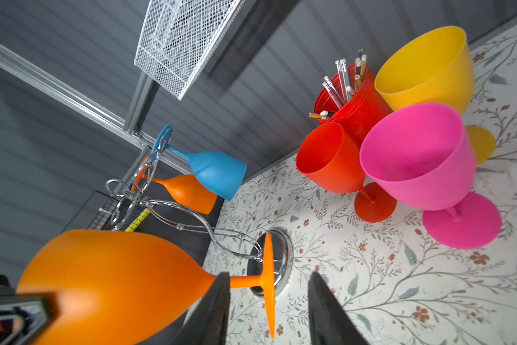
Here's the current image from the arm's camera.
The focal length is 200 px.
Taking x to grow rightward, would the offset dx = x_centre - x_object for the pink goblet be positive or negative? negative
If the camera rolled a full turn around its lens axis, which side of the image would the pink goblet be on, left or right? right
